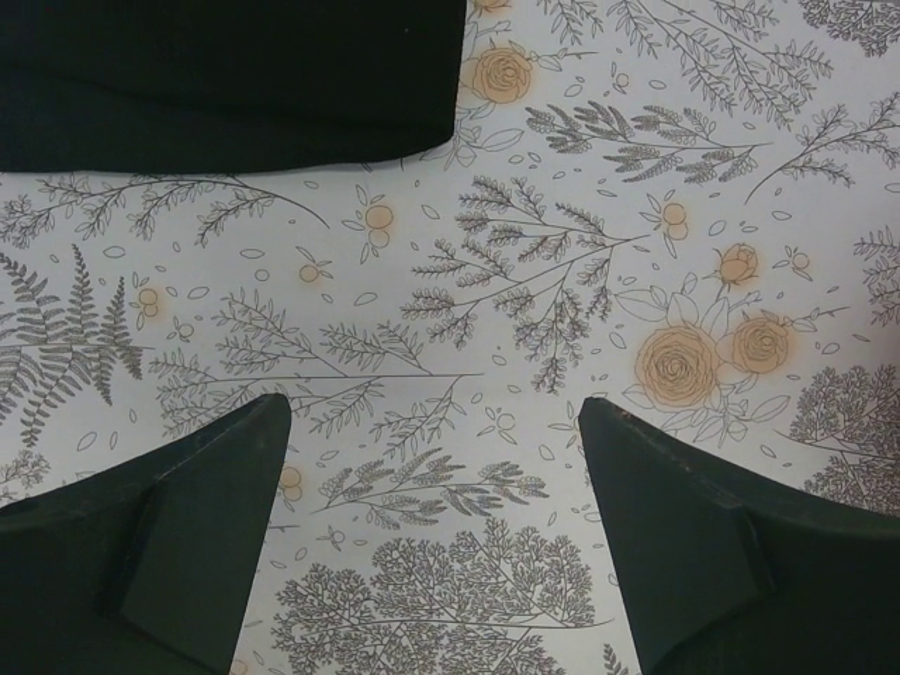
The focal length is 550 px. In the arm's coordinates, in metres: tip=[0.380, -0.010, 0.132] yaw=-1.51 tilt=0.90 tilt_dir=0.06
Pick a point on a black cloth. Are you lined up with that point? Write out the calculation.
Black cloth: pixel (117, 85)
Spot straight below the gripper: (434, 386)
Offset right in the picture ≈ -0.144 m
Offset up in the picture ≈ 0.135 m
Picture right, in the arm's axes = (cos(yaw), sin(yaw)) = (cos(-1.51), sin(-1.51)) = (0.061, -0.998)
Picture up, in the arm's axes = (-sin(yaw), cos(yaw)) = (0.998, 0.061)
Move = offset right × picture right + offset up × picture up = -0.144 × (0.061, -0.998) + 0.135 × (0.998, 0.061) = (0.126, 0.152) m
Goal = tip + move = (0.380, -0.010) + (0.126, 0.152) = (0.506, 0.142) m
Length of the move = √(0.126² + 0.152²) = 0.197 m
Lined up (within 0.02 m)? 0.197 ≥ 0.02, so no
